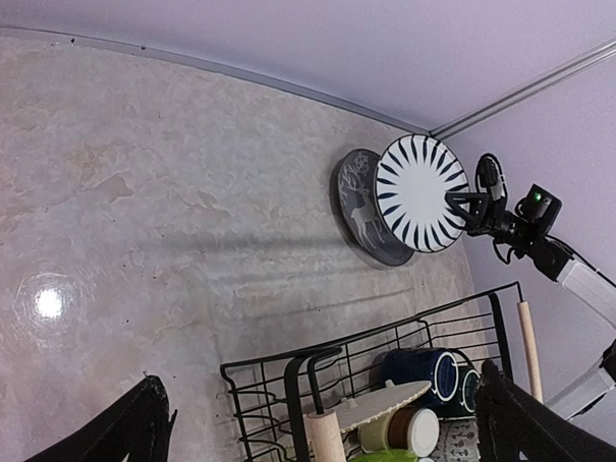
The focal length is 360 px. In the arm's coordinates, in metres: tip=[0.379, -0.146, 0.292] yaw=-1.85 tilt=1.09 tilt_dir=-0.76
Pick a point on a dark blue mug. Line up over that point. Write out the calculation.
Dark blue mug: at (406, 365)
Where the gripper would land: (123, 373)
Offset right in the image: about 0.346 m
Offset up in the image: about 0.018 m
Image right, in the arm's axes = (cos(yaw), sin(yaw)) = (cos(-1.85), sin(-1.85)) = (-0.276, -0.961)
Image up, in the arm's axes = (-sin(yaw), cos(yaw)) = (0.961, -0.276)
Move = offset right * image right + offset up * image up = 0.346 * (-0.276, -0.961) + 0.018 * (0.961, -0.276) = (-0.078, -0.337) m
Target = tip + move = (0.379, -0.146) + (-0.078, -0.337) = (0.301, -0.483) m
Length of the move = sqrt((-0.078)^2 + (-0.337)^2) = 0.346 m
Lined up already (within 0.02 m)? 0.346 >= 0.02, so no
